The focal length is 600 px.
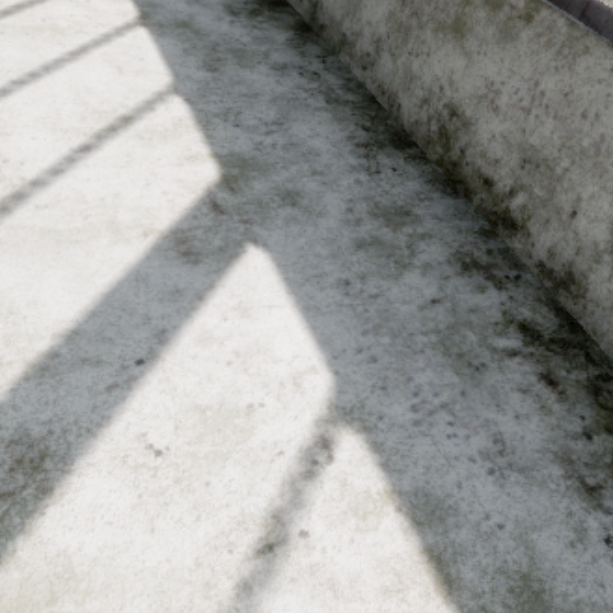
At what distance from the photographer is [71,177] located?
2.13 meters

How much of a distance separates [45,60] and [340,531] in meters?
2.41

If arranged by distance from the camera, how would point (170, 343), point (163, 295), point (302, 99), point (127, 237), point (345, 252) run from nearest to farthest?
point (170, 343)
point (163, 295)
point (127, 237)
point (345, 252)
point (302, 99)

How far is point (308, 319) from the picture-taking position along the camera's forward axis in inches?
75.6

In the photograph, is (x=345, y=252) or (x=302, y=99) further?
(x=302, y=99)

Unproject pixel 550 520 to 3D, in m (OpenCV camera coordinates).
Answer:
(0.63, 0.55, 1.64)

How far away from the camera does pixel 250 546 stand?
1.42 meters

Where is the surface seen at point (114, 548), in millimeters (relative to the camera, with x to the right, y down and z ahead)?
(-431, 533, 1347)

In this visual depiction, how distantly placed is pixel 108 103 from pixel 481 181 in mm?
1624

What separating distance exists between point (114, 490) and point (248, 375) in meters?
0.48

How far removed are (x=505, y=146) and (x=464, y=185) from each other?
282 mm

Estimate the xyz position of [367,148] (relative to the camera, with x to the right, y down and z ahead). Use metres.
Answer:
(0.27, -0.73, 2.68)

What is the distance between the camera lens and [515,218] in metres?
2.35

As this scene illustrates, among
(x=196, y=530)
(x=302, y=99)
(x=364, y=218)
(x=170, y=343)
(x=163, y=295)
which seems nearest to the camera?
(x=196, y=530)

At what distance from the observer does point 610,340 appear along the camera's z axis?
2085 millimetres

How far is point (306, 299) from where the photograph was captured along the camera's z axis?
6.49 feet

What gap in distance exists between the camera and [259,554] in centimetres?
141

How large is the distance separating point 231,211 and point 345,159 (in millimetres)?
663

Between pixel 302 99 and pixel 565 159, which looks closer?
pixel 565 159

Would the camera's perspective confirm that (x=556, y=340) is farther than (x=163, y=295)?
Yes

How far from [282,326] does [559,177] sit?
44.3 inches

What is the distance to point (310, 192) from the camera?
2369 mm

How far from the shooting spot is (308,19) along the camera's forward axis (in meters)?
3.48
